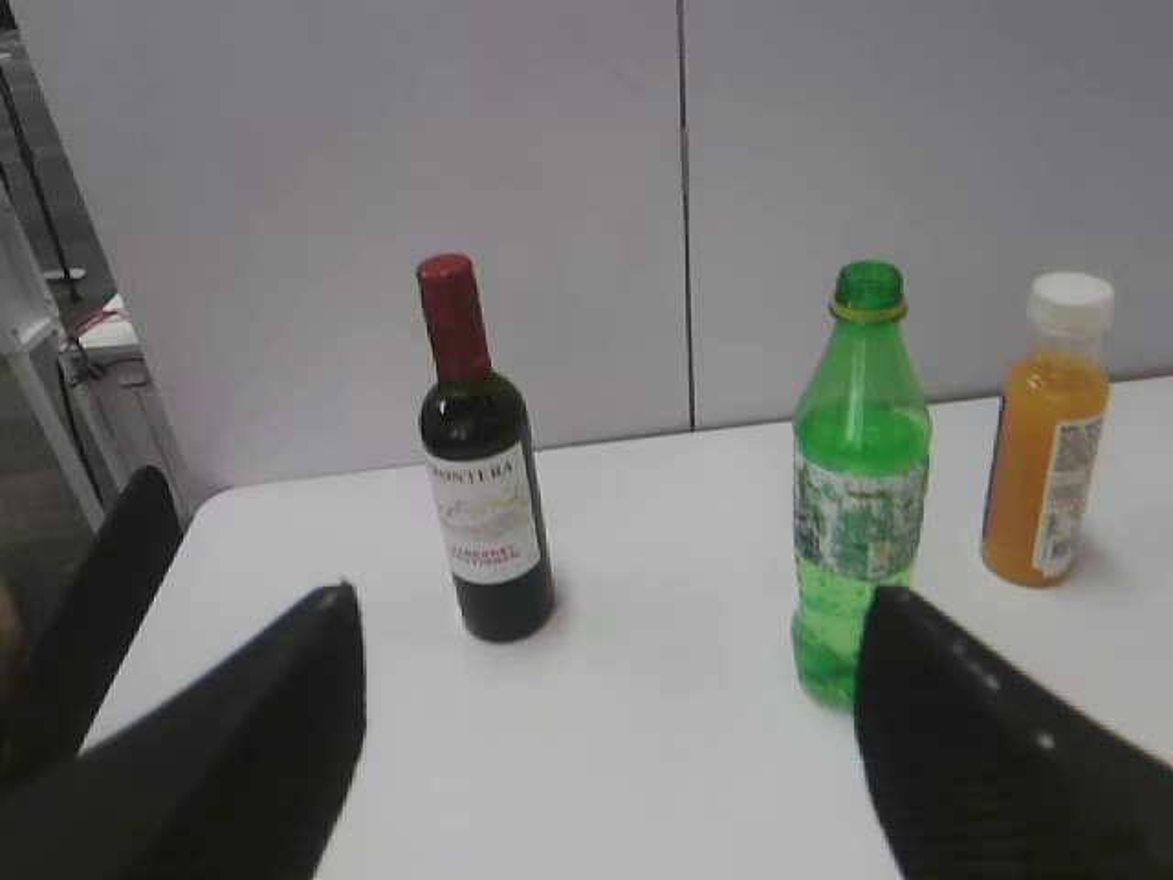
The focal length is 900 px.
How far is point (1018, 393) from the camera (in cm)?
50.2
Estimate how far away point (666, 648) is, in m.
0.542
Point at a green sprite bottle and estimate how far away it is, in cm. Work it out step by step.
Pixel: (862, 420)
Endpoints: (793, 485), (924, 486)
Size in the image = √((924 - 793)² + (486 - 485)²) = 131 px
Physical size ≈ 5.8 cm
Depth = focal length × physical size / size in the image = 900 × 5.8 / 131 = 39.8 cm
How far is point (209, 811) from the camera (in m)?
0.077
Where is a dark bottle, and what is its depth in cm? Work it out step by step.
Pixel: (473, 422)
Endpoints: (427, 457), (530, 437)
Size in the image = √((530 - 427)² + (457 - 437)²) = 105 px
Physical size ≈ 5.8 cm
Depth = focal length × physical size / size in the image = 900 × 5.8 / 105 = 49.7 cm
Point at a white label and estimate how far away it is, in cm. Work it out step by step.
Pixel: (482, 495)
Endpoints: (440, 523), (532, 507)
Size in the image = √((532 - 440)² + (523 - 507)²) = 93 px
Physical size ≈ 5.3 cm
Depth = focal length × physical size / size in the image = 900 × 5.3 / 93 = 51.3 cm
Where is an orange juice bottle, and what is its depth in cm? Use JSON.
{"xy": [1056, 389], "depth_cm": 49.2}
